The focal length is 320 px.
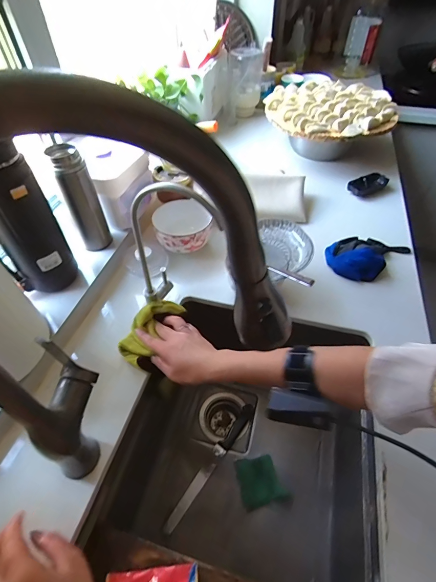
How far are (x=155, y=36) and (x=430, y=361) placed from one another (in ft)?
4.604

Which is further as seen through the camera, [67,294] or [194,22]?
[194,22]

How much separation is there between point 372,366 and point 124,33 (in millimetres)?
1475

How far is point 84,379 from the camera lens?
36.6cm

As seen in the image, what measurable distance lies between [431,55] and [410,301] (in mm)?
1589

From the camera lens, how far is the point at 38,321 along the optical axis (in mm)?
490

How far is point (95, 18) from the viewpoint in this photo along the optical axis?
121.7 cm

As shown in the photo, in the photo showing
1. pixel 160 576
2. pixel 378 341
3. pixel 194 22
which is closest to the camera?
pixel 160 576

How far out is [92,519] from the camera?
39.0 centimetres

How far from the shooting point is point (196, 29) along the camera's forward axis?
1.064 meters

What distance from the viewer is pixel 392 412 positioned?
0.322 m

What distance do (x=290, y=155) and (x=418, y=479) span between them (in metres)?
1.022

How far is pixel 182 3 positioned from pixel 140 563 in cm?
146.5

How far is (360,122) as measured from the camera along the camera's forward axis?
0.814m

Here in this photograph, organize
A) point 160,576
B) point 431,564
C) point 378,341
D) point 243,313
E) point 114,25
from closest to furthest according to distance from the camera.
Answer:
point 243,313 < point 431,564 < point 160,576 < point 378,341 < point 114,25

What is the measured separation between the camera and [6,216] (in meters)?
0.446

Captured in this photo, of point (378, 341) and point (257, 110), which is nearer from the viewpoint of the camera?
point (378, 341)

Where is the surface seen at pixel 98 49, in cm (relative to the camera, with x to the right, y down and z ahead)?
(-47.9, -96.4, 126.3)

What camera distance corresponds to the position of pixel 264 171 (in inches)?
46.94

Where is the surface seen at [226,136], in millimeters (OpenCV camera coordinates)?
(32, -555, 1130)

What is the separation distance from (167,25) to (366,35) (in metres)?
0.907

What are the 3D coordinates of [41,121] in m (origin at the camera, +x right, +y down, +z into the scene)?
(-0.073, -0.070, 0.130)
